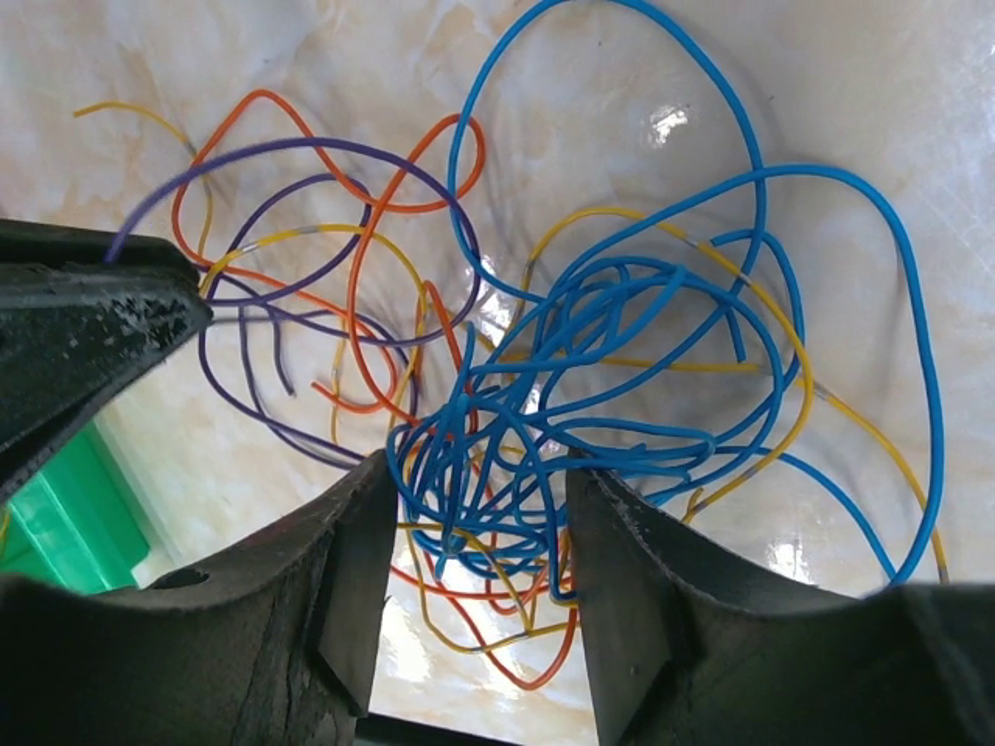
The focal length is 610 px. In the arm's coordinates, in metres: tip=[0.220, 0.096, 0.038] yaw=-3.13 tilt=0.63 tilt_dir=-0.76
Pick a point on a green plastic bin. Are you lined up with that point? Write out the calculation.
Green plastic bin: pixel (73, 535)
Where the gripper would land, going straight down: (482, 460)
Error right in the picture ≈ -0.211 m
Error up in the picture ≈ -0.105 m
Picture right, in the arm's axes = (cos(yaw), sin(yaw)) = (cos(-3.13), sin(-3.13)) = (-1.000, -0.012)
Picture up, in the arm's axes = (-sin(yaw), cos(yaw)) = (0.012, -1.000)
Move = error right × picture right + error up × picture up = -0.211 × (-1.000, -0.012) + (-0.105) × (0.012, -1.000) = (0.210, 0.108) m
Goal = tip + move = (0.220, 0.096) + (0.210, 0.108) = (0.430, 0.204) m
Distance to move = √(0.210² + 0.108²) = 0.236 m
Lined up (within 0.02 m)? 0.236 ≥ 0.02, so no
